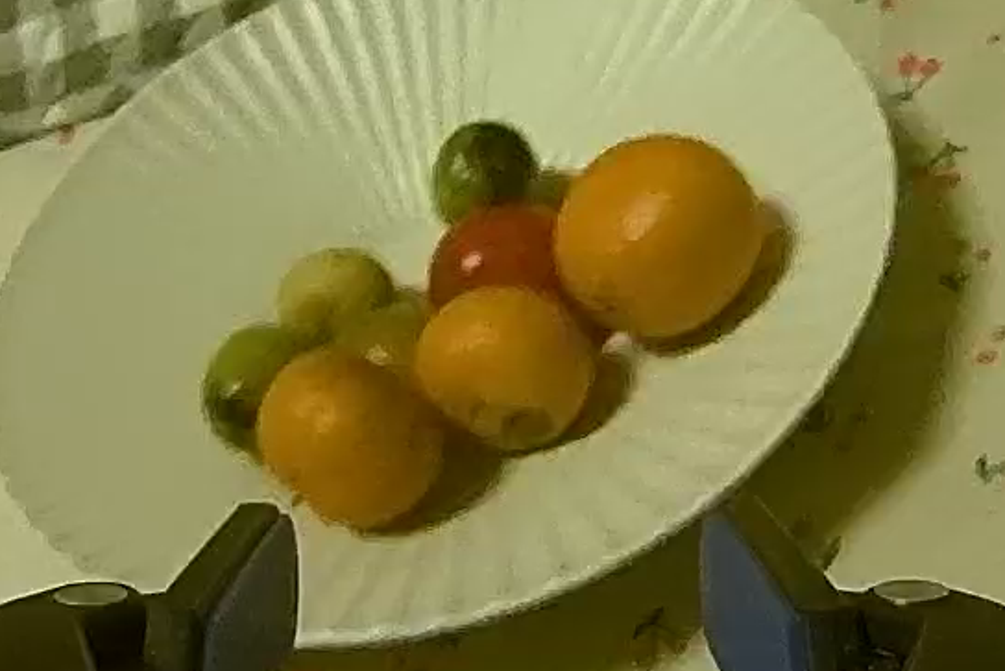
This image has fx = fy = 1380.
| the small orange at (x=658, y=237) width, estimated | 1.6 in |
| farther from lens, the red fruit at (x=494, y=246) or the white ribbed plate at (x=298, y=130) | the white ribbed plate |
